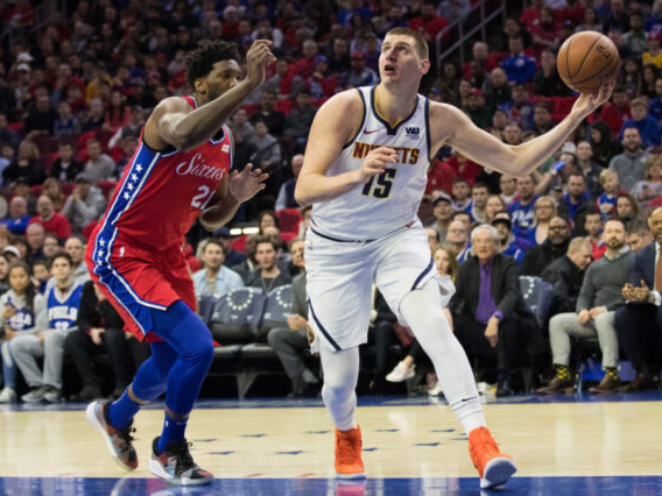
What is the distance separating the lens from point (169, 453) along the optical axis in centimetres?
486

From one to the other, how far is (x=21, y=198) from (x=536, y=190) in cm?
665

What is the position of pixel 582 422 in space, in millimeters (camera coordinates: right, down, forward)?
(1530, 1061, 6708)

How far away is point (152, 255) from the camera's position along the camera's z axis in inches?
195

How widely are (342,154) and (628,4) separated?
11.2m

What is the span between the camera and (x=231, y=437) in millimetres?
6684

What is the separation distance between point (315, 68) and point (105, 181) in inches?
140

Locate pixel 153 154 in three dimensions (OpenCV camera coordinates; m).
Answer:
(-0.78, -0.41, 4.83)

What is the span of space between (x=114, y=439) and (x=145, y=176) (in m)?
1.29

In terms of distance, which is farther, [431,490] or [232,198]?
[232,198]

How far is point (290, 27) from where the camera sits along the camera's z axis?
17927 mm

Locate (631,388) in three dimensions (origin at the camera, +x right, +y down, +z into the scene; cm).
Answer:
(240, 112, 879)

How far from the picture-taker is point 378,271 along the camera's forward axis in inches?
191

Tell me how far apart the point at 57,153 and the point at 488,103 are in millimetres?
6439

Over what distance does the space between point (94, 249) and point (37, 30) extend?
17.3m

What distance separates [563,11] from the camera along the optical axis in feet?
50.0

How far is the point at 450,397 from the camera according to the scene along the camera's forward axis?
177 inches

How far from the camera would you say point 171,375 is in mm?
4798

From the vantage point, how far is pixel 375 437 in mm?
6369

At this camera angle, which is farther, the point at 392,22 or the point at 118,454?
the point at 392,22

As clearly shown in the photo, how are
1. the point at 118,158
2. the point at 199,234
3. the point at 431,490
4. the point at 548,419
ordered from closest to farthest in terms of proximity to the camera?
the point at 431,490 → the point at 548,419 → the point at 199,234 → the point at 118,158

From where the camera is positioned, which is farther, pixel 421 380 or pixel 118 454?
pixel 421 380

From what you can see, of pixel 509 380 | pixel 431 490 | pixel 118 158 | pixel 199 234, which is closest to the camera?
pixel 431 490
